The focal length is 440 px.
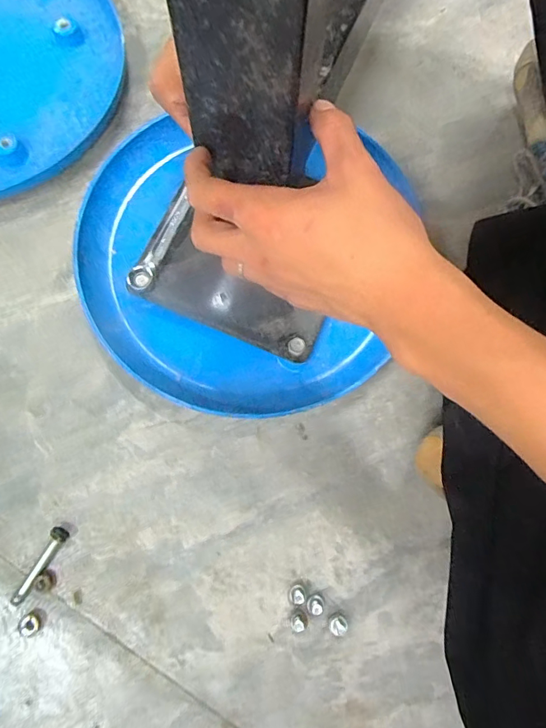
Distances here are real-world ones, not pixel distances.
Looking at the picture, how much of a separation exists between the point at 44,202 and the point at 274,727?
47.3 cm

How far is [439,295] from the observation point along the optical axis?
0.184 m

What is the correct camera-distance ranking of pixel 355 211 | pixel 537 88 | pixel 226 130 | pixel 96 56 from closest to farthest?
pixel 355 211, pixel 226 130, pixel 537 88, pixel 96 56

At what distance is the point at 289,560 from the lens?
0.347 metres

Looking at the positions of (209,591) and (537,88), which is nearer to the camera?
(209,591)

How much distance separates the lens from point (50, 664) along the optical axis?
12.83 inches

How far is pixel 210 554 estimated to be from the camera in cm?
34.5

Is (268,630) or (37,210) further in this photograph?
(37,210)

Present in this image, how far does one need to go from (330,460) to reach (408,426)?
0.072m

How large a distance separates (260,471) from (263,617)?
0.356ft

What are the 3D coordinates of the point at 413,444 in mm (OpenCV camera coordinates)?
(118, 67, 369)

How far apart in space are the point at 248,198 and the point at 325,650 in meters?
0.322

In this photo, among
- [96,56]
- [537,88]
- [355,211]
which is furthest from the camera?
[96,56]

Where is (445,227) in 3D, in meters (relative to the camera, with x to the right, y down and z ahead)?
(0.164, -0.130, 0.420)

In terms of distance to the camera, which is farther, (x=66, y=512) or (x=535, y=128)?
(x=535, y=128)

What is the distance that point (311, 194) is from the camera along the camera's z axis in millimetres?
211

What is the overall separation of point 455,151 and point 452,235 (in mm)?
91

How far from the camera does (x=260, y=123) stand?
22.1 centimetres

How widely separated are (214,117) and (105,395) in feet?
0.774

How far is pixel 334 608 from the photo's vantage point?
0.339 m

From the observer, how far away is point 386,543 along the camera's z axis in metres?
0.353

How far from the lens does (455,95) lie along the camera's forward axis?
45.2 cm

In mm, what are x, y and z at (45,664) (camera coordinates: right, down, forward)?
(-168, 222, 326)
